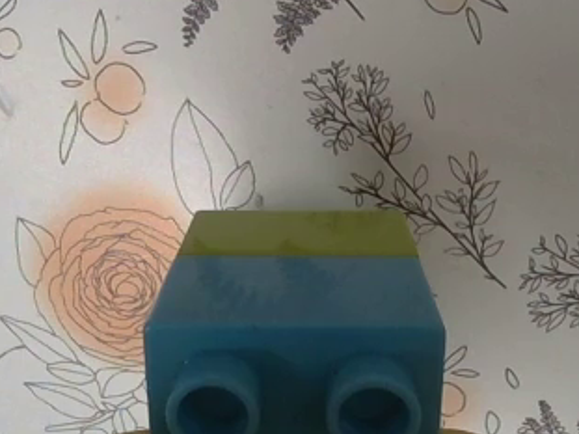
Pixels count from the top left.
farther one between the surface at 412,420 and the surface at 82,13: the surface at 82,13
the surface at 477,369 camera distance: 6 in
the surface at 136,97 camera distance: 6 in
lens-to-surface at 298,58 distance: 6 in
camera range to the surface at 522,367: 6 in
